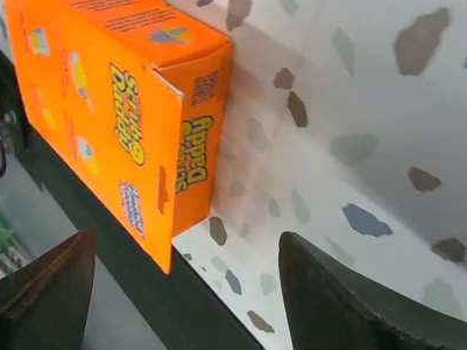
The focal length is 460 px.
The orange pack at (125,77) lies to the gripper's left.
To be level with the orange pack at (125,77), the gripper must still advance 6.6 cm.
